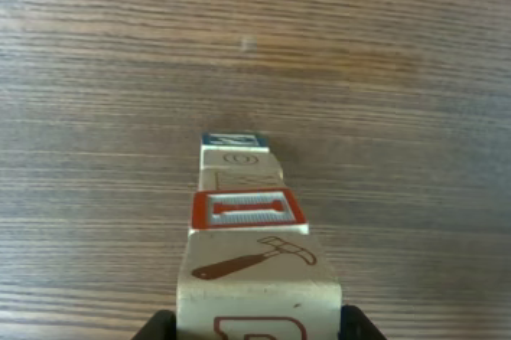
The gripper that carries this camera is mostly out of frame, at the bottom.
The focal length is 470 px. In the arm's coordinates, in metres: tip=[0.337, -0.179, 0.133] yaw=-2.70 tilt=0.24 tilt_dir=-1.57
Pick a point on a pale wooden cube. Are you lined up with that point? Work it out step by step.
Pale wooden cube: pixel (259, 288)
Going straight down, the gripper lands at: (253, 333)
Gap right in the image: about 0.001 m
Gap up in the image: about 0.013 m
Image right, in the arm's axes = (cos(yaw), sin(yaw)) = (cos(-2.70), sin(-2.70)) = (-0.904, -0.427)
Image up, in the arm's axes = (-sin(yaw), cos(yaw)) = (0.427, -0.904)
Move = gap right * image right + gap up * image up = 0.001 * (-0.904, -0.427) + 0.013 * (0.427, -0.904) = (0.005, -0.012) m
New position = tip + move = (0.337, -0.179) + (0.005, -0.012) = (0.342, -0.191) m
Distance to move = sqrt(0.005^2 + (-0.012)^2) = 0.013 m
Lined up (within 0.02 m)? 0.013 < 0.02, so yes
